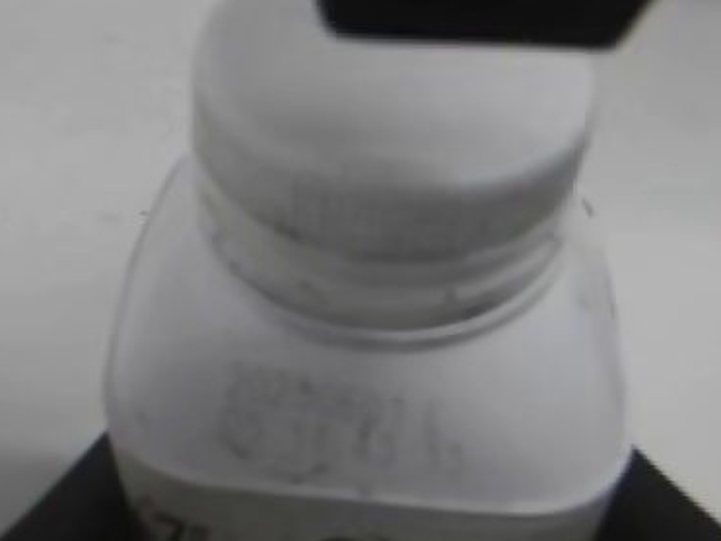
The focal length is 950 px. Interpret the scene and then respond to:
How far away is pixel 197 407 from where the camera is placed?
0.289 ft

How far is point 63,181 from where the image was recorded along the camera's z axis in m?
0.24

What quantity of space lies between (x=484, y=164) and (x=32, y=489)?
0.14 m

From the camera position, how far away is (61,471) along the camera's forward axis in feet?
0.61

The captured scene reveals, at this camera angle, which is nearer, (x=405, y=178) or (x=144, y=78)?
(x=405, y=178)

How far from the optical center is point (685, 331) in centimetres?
21.9

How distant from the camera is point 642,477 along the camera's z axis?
103 mm

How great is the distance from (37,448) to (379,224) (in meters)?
0.13

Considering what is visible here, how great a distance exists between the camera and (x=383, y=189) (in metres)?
0.08

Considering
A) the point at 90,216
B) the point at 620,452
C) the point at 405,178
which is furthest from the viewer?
the point at 90,216

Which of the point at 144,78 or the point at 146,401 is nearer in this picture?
the point at 146,401

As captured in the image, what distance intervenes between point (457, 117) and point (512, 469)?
1.27 inches

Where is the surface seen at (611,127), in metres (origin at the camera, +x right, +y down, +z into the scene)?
(0.070, -0.040, 0.268)

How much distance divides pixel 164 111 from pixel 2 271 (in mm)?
67

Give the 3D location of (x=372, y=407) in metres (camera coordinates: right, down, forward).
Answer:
(0.001, 0.012, 0.088)

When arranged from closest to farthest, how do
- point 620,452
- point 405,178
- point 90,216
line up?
point 405,178 → point 620,452 → point 90,216

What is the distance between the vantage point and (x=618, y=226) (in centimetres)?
24.1

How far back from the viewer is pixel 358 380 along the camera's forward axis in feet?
0.29

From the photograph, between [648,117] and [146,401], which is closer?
[146,401]

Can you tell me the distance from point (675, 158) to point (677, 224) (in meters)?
0.03

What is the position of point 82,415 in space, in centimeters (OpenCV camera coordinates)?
(-5.7, 2.9, 19.6)

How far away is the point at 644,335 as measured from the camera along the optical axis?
0.715 ft

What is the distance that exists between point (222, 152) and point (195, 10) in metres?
0.23
